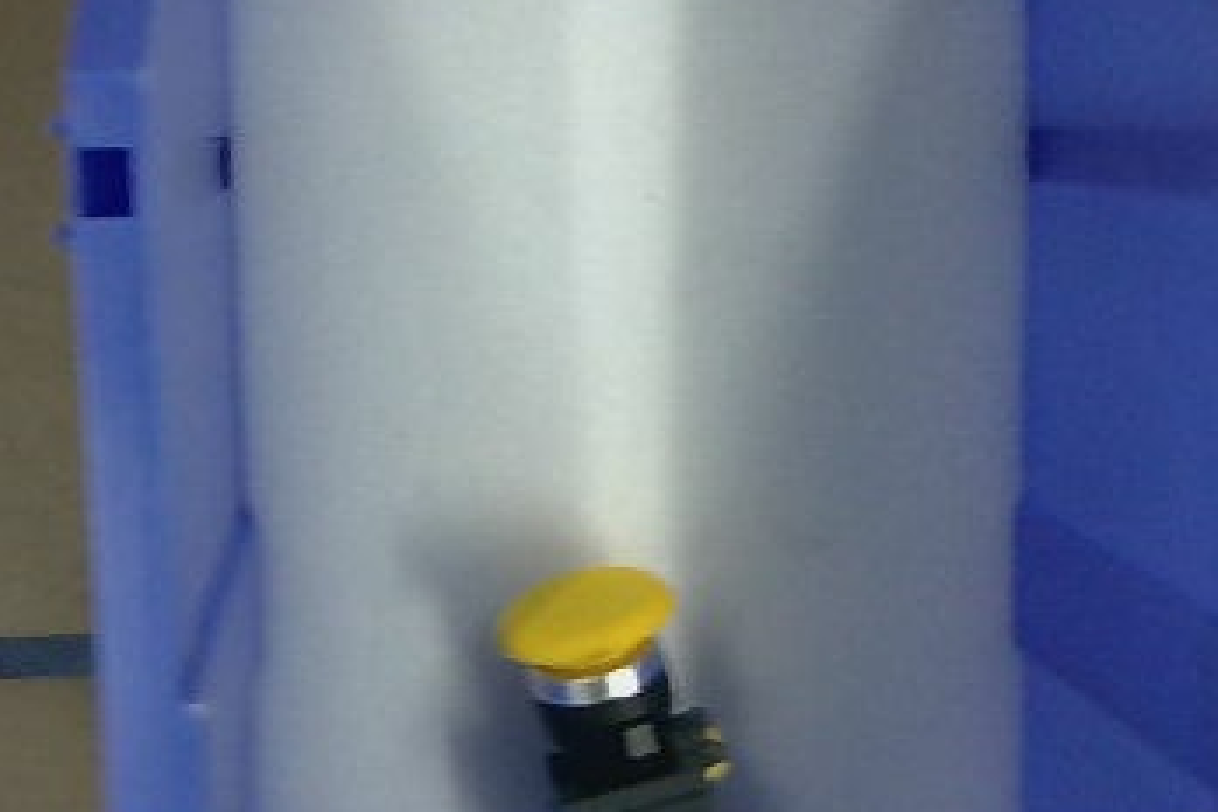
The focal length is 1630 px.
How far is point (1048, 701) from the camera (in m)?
0.355
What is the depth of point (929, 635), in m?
0.367
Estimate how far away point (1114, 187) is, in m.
0.319
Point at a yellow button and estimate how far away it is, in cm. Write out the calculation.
Location: (586, 621)
Edges: (502, 623), (666, 623)
Apparent span = 666 - 502 = 164 px
Physical span ≈ 3.5 cm
Distance from the camera = focal length · physical span / apparent span = 1630 · 3.5 / 164 = 34.8 cm
